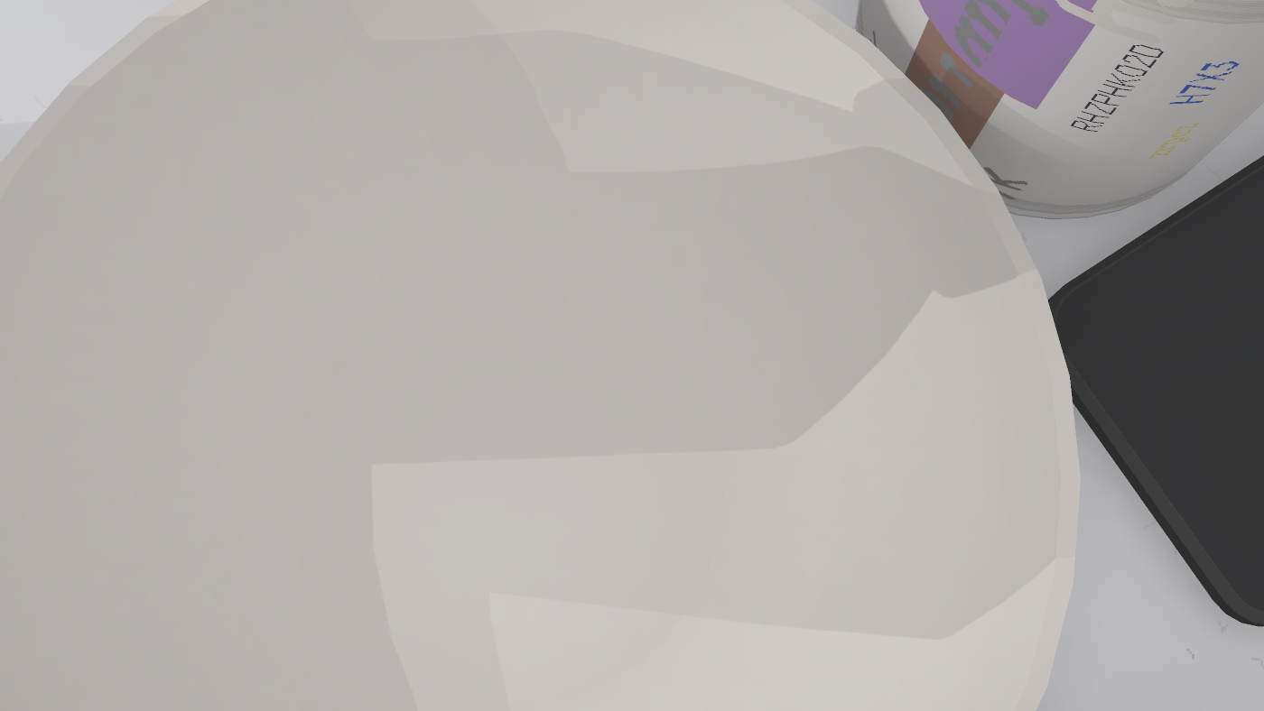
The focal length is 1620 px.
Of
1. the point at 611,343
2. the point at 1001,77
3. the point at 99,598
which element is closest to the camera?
the point at 1001,77

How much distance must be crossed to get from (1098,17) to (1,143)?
20.5 cm

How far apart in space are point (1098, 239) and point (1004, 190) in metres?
0.026

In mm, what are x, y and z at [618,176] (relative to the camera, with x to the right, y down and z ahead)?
(-2, -33, 297)

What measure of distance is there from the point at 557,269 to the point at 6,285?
9.5 cm

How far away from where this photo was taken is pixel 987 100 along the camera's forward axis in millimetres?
261

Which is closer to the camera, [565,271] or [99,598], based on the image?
[99,598]

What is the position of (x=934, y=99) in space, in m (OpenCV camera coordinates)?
(0.051, -0.043, 0.275)

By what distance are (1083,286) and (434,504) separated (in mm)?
124

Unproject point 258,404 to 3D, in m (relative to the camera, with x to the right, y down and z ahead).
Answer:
(-0.068, 0.009, 0.295)

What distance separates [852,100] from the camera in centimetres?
27.2

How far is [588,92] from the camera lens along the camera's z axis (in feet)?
0.956

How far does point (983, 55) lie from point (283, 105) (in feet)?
0.398

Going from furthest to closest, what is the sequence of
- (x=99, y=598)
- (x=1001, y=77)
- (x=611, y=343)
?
(x=611, y=343)
(x=99, y=598)
(x=1001, y=77)

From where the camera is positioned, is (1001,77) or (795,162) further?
(795,162)

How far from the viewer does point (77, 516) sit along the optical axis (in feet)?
0.907

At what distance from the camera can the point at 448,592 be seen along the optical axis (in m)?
0.289

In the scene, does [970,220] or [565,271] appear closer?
[970,220]

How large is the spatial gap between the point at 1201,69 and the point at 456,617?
153mm

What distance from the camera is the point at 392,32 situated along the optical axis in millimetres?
284

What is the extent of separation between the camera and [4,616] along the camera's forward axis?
262mm

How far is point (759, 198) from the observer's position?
0.952 ft

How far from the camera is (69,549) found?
0.899ft
